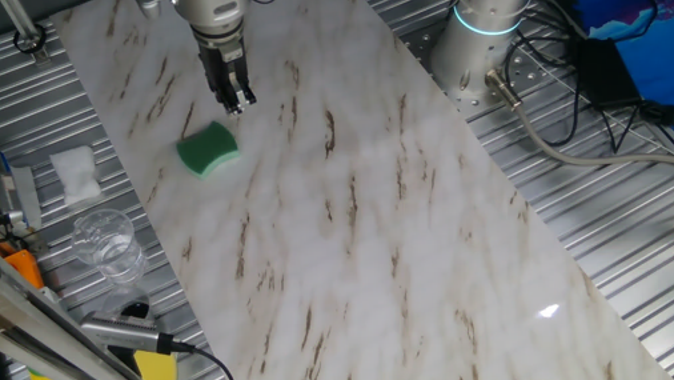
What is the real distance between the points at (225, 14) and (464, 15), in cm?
50.3
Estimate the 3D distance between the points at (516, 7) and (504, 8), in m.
0.02
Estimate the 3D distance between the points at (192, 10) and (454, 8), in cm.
54.7
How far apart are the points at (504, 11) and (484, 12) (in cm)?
3.3
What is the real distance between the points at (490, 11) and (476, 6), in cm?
2.6
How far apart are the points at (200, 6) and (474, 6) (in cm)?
52.1
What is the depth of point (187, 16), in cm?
74.0
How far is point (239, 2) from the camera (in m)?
0.73
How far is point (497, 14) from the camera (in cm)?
103.7
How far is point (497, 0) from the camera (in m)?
1.01
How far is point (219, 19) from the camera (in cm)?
73.7
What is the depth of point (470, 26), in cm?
108.1
